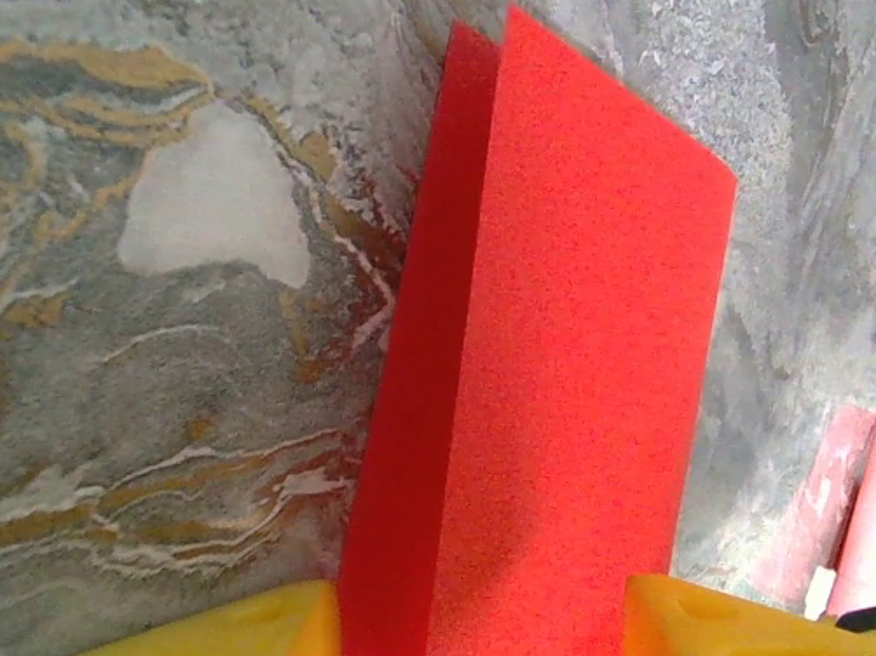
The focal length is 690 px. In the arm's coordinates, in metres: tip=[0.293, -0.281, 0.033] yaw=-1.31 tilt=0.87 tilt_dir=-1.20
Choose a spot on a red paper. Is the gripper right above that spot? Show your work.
Red paper: at (534, 416)
Going straight down, the gripper lands at: (451, 599)
Offset right in the image ≈ 0.021 m
Offset up in the image ≈ 0.020 m
Image right, in the arm's axes = (cos(yaw), sin(yaw)) = (cos(-1.31), sin(-1.31)) = (0.258, -0.966)
Image up, in the arm's axes = (-sin(yaw), cos(yaw)) = (0.966, 0.258)
Move = offset right · image right + offset up · image up = 0.021 · (0.258, -0.966) + 0.020 · (0.966, 0.258) = (0.025, -0.015) m
Target = tip + move = (0.293, -0.281) + (0.025, -0.015) = (0.318, -0.296) m
Length of the move = √(0.025² + (-0.015)²) = 0.029 m
Lined up (within 0.02 m)? 0.029 ≥ 0.02, so no
